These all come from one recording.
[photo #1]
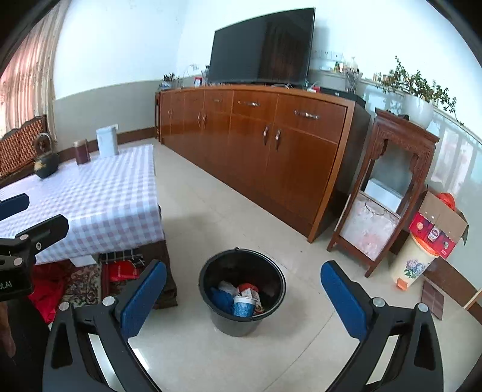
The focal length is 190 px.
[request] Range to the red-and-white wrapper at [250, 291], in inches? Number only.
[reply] 22.8
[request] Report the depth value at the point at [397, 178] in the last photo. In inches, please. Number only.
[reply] 32.8
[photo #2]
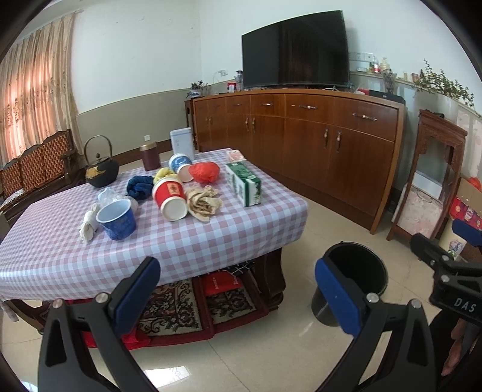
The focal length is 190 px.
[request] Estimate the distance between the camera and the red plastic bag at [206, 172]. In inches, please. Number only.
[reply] 17.7
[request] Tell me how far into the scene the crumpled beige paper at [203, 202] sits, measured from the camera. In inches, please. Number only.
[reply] 13.7
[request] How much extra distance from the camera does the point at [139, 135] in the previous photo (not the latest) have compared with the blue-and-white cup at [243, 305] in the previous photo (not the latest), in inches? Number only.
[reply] 78.1
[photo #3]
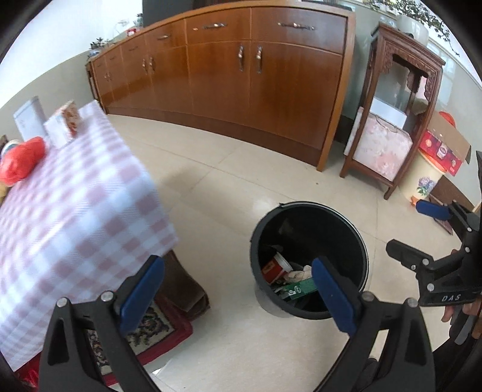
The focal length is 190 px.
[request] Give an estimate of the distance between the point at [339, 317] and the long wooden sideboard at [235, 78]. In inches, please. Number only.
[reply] 36.4
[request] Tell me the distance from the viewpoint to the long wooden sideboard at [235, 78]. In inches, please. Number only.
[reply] 28.3
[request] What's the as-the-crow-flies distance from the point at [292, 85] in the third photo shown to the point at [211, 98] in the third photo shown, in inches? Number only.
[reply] 17.6
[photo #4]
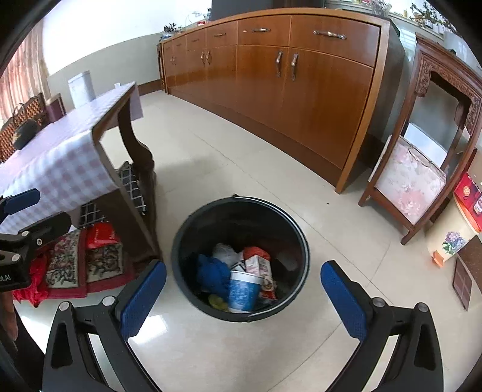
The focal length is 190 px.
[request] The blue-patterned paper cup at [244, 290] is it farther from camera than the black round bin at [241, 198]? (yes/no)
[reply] No
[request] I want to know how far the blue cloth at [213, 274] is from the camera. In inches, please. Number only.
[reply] 14.3
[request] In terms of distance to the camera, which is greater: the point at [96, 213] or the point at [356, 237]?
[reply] point at [356, 237]
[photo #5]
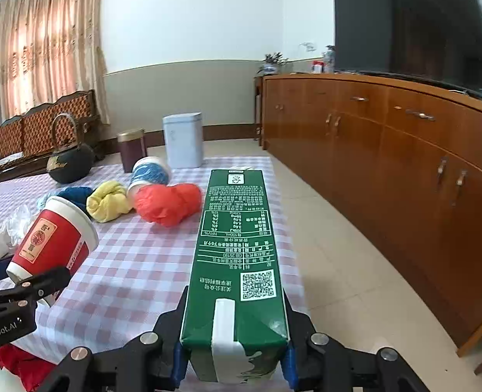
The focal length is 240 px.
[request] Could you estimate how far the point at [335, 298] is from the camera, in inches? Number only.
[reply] 29.1
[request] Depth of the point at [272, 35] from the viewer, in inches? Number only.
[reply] 92.8
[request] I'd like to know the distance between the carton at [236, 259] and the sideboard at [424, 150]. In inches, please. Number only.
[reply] 35.6
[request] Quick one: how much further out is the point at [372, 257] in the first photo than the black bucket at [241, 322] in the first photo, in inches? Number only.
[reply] 13.8
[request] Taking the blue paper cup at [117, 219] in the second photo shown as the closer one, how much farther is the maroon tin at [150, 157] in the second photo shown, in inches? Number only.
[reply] 13.0
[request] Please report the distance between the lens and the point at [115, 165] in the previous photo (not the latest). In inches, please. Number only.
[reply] 34.9
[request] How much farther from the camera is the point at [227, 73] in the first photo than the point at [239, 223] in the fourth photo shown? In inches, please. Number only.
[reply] 37.4
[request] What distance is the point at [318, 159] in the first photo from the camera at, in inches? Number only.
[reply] 32.1
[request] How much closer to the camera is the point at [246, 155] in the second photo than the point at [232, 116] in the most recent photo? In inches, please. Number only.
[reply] 40.7
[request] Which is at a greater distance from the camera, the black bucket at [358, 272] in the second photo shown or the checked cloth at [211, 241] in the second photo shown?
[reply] black bucket
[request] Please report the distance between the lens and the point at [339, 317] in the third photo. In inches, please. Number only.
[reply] 2.6
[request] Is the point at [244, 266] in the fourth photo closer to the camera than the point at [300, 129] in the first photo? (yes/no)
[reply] Yes
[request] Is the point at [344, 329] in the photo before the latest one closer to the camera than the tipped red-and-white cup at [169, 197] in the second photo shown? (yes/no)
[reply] No
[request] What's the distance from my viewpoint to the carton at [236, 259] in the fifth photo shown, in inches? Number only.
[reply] 4.1
